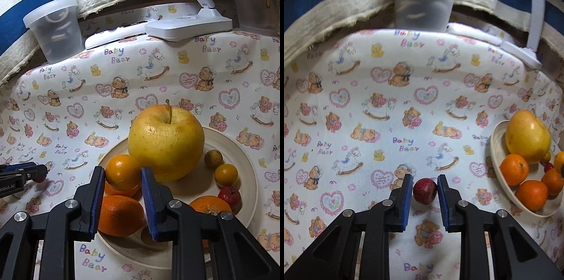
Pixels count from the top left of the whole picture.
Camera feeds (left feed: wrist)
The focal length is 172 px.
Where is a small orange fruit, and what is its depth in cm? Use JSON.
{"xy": [123, 172], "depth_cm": 11.2}
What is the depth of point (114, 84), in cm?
26.3
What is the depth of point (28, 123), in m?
0.363
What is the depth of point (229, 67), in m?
0.201
